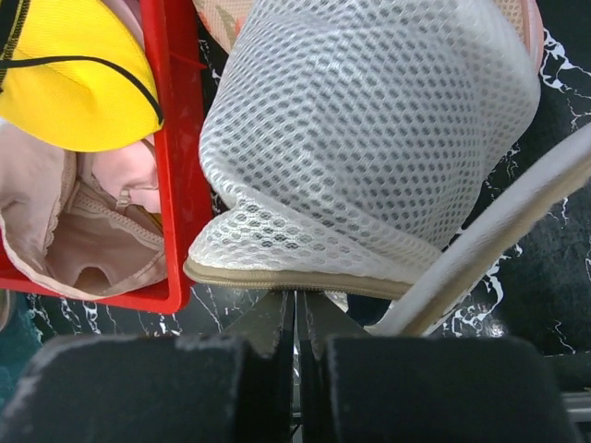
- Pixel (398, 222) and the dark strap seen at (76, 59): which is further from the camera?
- the dark strap seen at (76, 59)
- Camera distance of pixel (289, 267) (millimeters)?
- 110 millimeters
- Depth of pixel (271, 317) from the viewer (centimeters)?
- 9.0 centimeters
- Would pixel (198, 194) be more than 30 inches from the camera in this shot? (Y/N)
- N
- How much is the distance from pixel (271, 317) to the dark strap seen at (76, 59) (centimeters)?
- 28.9 centimeters
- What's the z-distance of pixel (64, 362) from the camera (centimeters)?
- 3.3 centimeters
